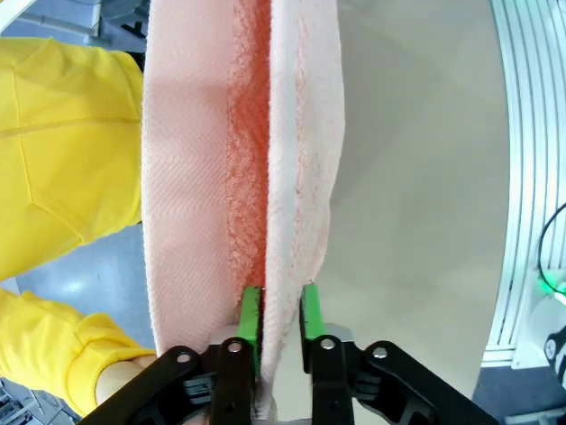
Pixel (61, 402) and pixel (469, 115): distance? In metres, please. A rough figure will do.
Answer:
Estimated: 3.97 metres.
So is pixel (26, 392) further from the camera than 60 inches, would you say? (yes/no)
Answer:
Yes.
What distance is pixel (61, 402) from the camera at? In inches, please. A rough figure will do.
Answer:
Around 97 inches.
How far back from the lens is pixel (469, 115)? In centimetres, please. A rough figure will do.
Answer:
Looks like 40 centimetres.
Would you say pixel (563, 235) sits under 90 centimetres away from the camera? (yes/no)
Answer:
Yes.
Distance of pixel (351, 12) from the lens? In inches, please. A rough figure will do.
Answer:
17 inches.
